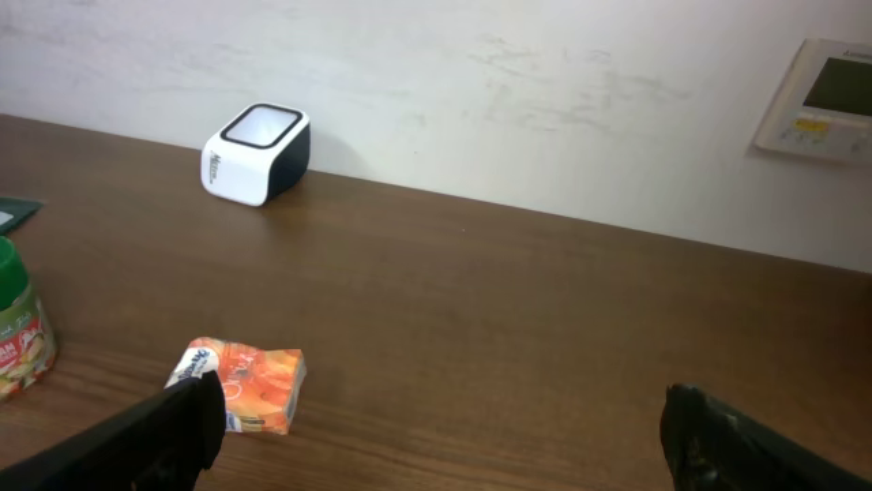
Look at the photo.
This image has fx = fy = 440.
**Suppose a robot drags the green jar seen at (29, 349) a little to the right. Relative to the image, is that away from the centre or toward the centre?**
toward the centre

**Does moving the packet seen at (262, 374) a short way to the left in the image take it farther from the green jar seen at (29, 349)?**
no

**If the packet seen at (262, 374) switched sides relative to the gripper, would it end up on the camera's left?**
no

